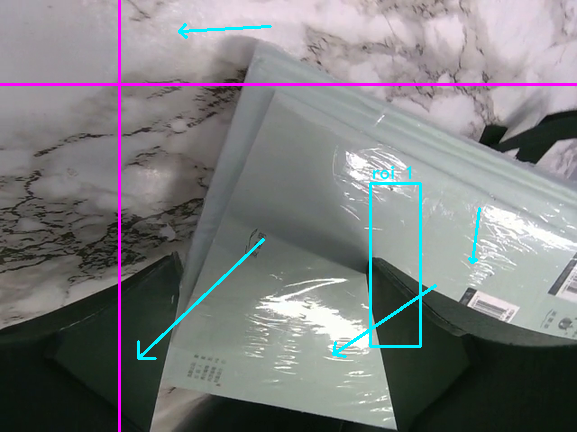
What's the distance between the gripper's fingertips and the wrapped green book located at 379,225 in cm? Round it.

5

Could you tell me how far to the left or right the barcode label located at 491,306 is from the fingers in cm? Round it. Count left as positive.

-10

